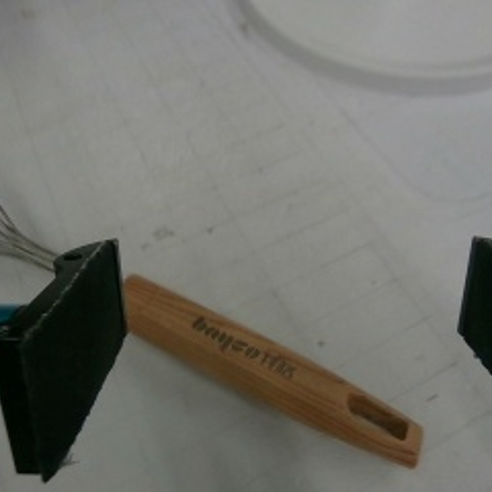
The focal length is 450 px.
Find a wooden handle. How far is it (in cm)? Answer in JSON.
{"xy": [251, 363], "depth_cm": 15.0}
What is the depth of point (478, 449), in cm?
15.2
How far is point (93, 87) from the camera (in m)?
0.244
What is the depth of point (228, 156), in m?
0.217
